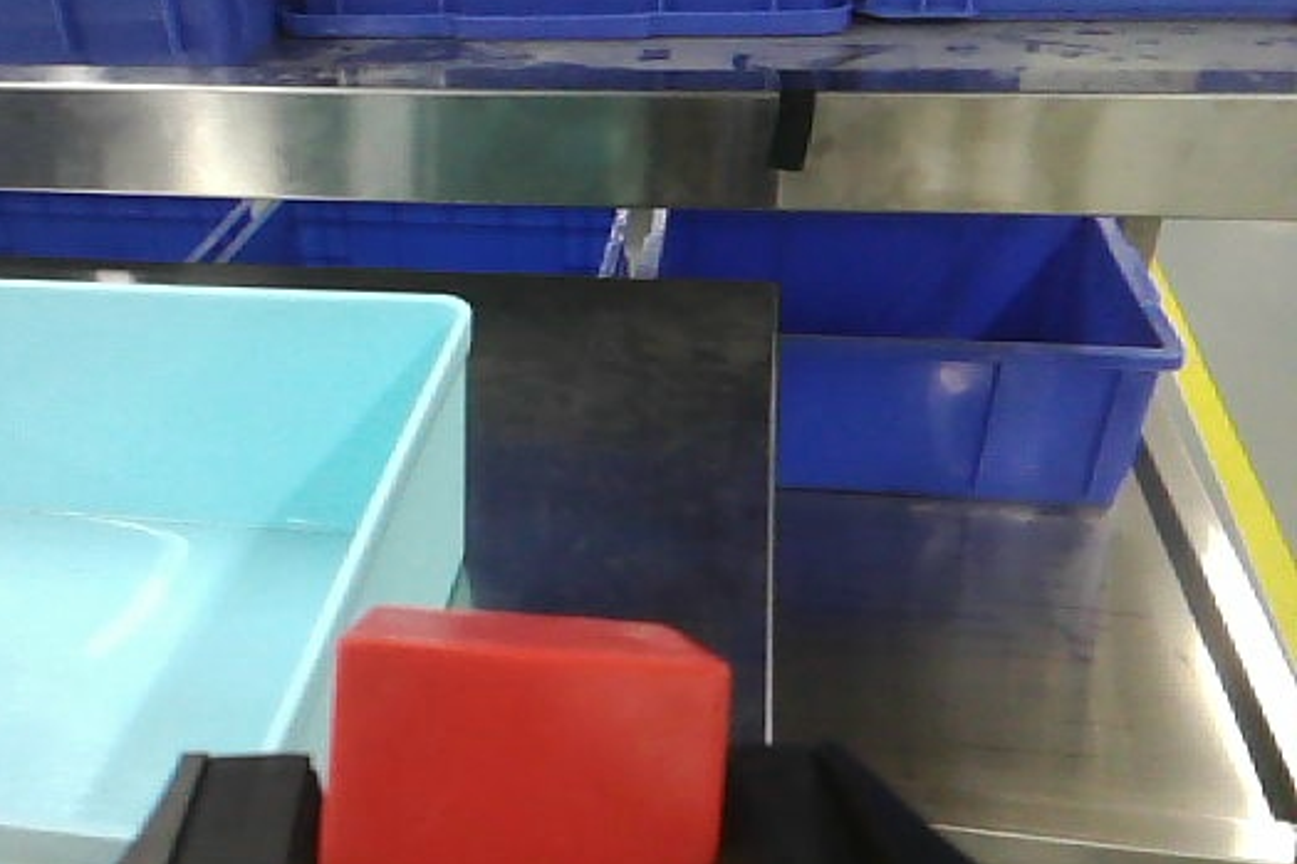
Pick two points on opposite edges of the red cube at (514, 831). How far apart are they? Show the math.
True span ≈ 3.3 cm
Opposite edges: (325, 818), (715, 845)
Span in the image = √((715 - 325)² + (845 - 818)²) = 391 px
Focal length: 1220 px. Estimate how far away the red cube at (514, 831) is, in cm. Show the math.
Depth = focal length × true span / span in the image = 1220 × 3.3 / 391 = 10.3 cm
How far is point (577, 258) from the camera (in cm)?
126.1
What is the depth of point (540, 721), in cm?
10.1
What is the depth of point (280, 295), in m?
0.420
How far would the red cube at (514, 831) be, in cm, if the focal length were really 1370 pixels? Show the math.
Depth = focal length × true span / span in the image = 1370 × 3.3 / 391 = 11.6 cm
